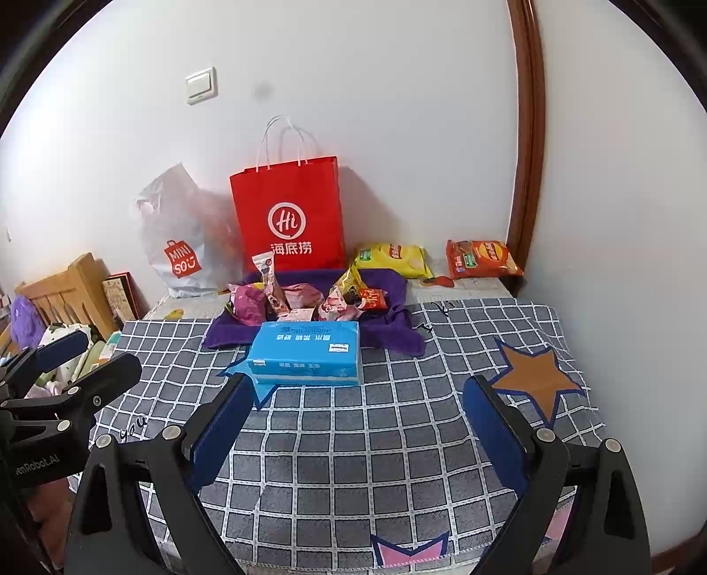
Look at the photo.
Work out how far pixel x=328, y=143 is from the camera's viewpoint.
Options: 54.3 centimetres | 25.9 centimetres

54.3 centimetres

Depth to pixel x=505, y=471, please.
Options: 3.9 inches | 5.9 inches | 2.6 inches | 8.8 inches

2.6 inches

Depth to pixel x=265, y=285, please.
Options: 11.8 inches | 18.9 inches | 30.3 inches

18.9 inches

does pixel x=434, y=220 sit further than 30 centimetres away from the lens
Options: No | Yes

Yes

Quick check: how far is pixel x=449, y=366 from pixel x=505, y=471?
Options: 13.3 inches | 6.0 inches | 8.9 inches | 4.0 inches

13.3 inches

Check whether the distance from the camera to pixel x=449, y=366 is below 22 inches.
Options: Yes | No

Yes

